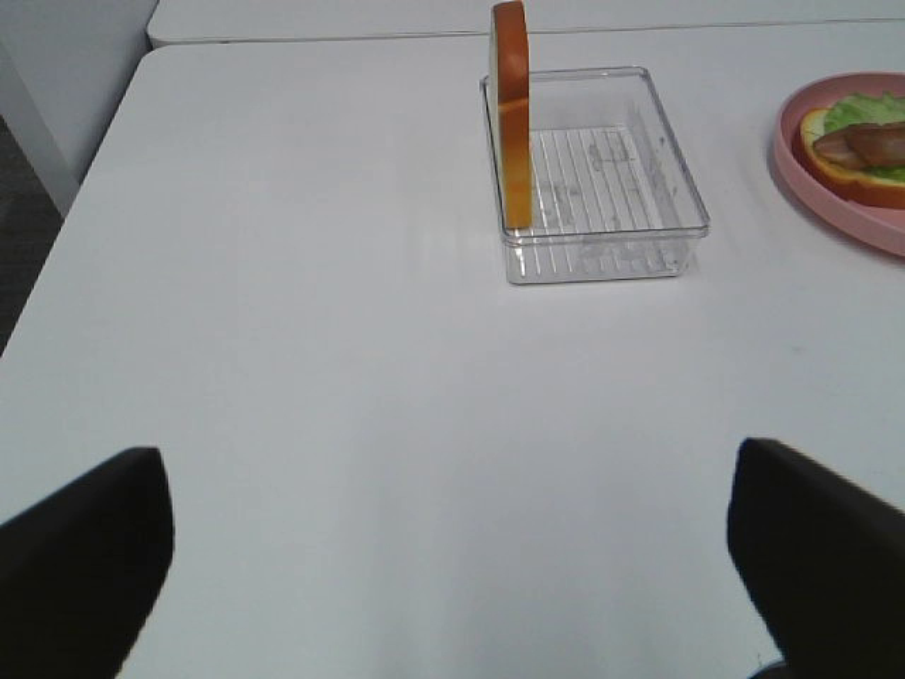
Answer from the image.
Query: In which direction and by how much should the end effector translate sideways to align with the bread slice at pixel 506,98?
(1) right 4.1 centimetres
(2) left 4.1 centimetres
Result: (1) right 4.1 centimetres
Query: What depth does the camera see the bread slice at pixel 506,98 at?
(1) 92.4 centimetres
(2) 44.0 centimetres
Result: (2) 44.0 centimetres
Query: In the camera's picture, would you move the gripper up or down to point at the bread slice at pixel 506,98?
(1) up
(2) down
Result: (1) up
